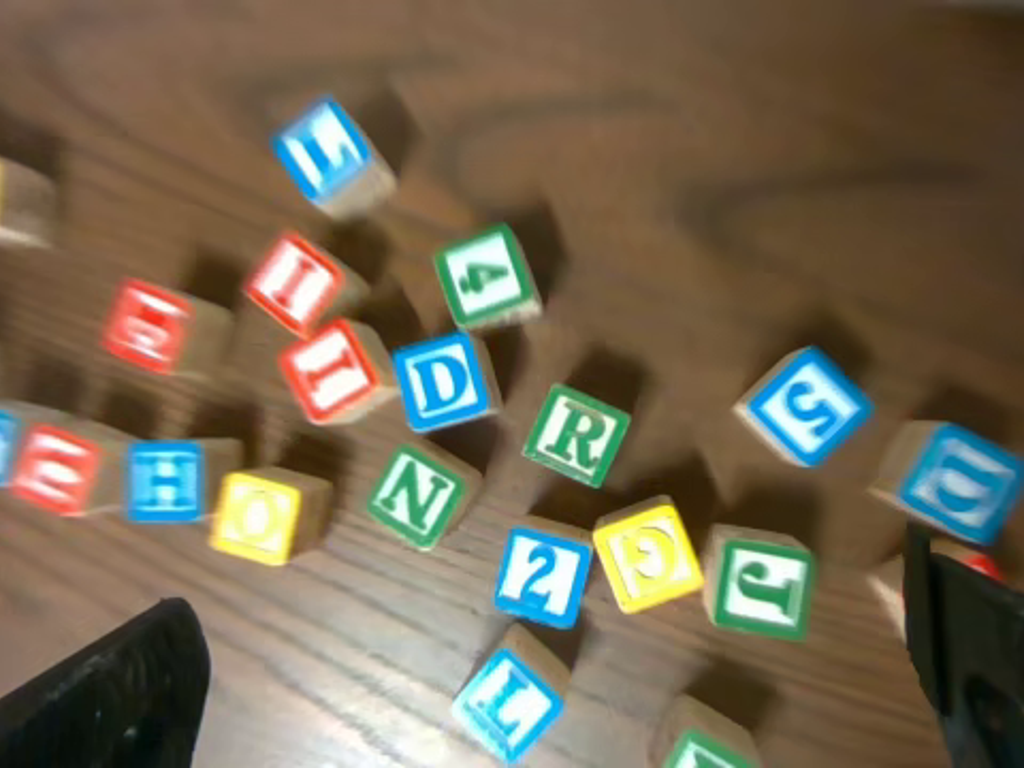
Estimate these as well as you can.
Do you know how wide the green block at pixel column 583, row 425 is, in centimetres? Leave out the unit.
3.0
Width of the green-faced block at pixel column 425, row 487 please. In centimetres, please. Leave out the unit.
3.2
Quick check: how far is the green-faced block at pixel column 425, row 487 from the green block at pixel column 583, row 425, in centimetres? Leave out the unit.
6.1
